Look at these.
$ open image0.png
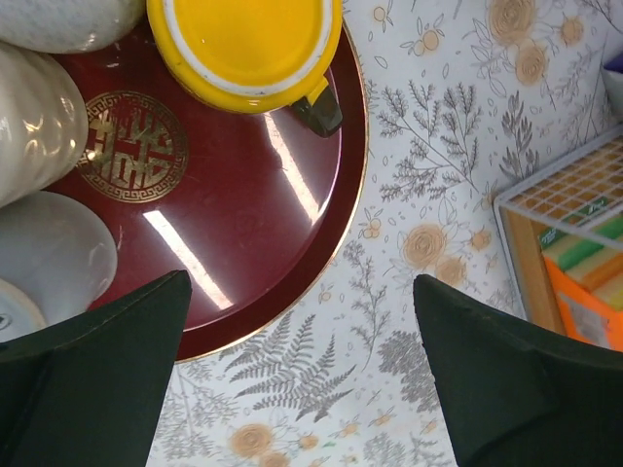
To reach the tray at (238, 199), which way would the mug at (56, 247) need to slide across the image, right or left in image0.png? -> Right.
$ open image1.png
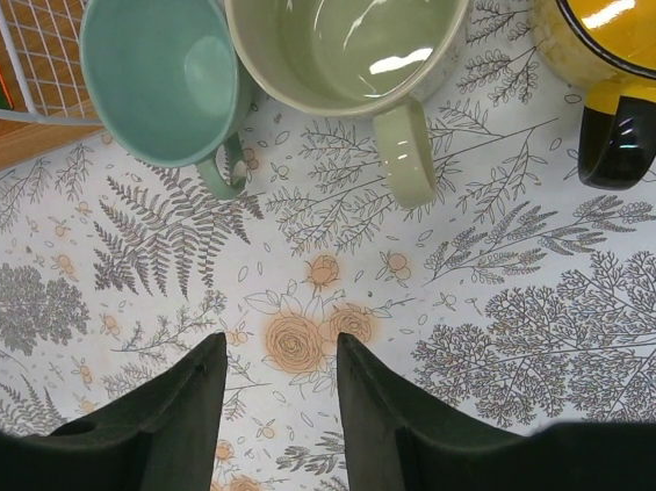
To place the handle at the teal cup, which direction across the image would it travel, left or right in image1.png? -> Left.
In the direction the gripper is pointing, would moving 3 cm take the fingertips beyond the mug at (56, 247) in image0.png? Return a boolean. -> False
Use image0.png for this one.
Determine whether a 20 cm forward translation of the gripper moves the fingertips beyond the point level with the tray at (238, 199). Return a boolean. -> True
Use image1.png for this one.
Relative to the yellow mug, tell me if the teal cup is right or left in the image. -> Left.
